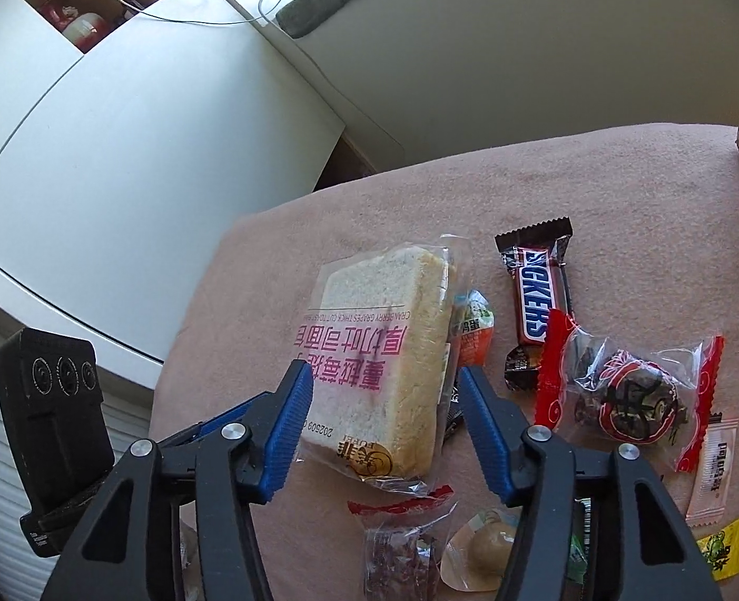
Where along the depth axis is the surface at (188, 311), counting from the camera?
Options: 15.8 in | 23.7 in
15.8 in
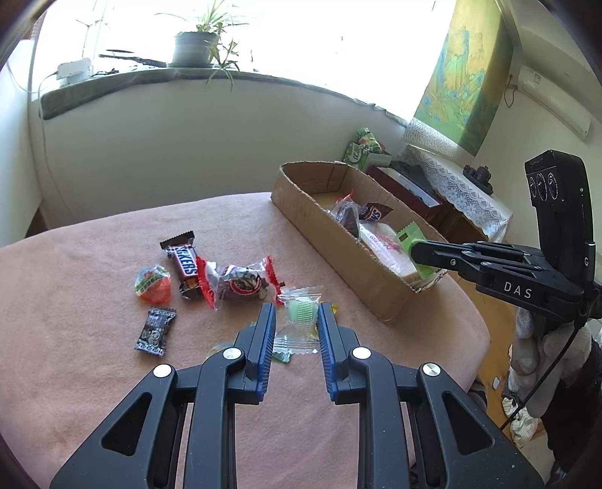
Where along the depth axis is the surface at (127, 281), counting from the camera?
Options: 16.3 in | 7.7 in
7.7 in
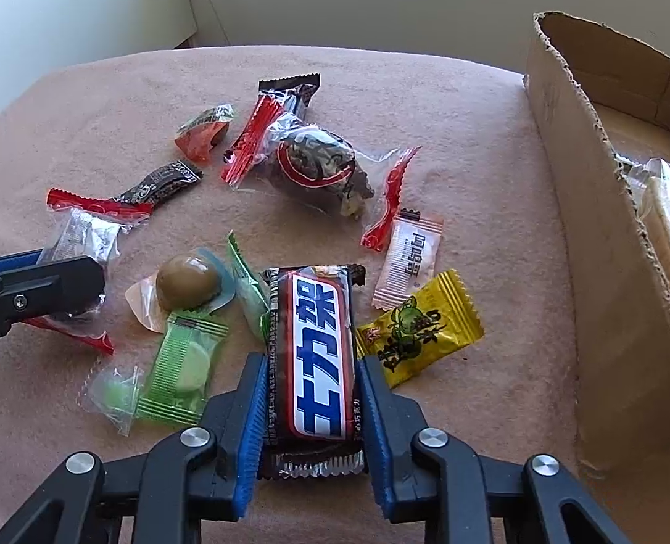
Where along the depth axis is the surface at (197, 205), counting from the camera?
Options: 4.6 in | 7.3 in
7.3 in
